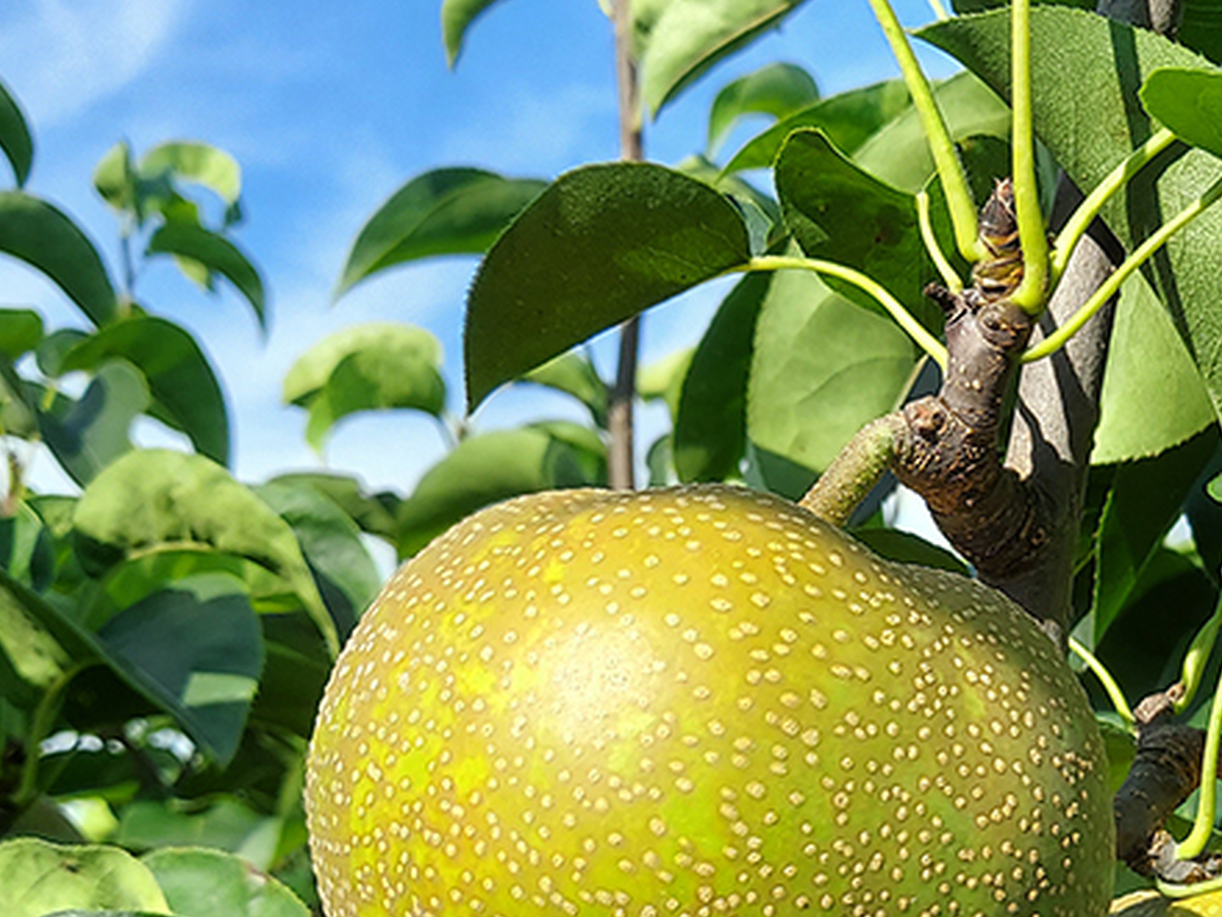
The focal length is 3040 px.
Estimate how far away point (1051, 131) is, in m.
0.380
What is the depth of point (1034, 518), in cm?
40.8
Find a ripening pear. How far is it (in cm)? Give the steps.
Location: (706, 821)
Endpoints: (312, 743), (1106, 898)
Size in the image = √((1106 - 312)² + (898 - 743)²) = 809 px
Real size ≈ 9.6 cm
Distance = focal length × real size / size in the image = 3040 × 9.6 / 809 = 36.1 cm
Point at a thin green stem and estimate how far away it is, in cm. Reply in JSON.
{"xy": [1215, 732], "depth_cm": 43.2}
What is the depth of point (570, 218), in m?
0.402
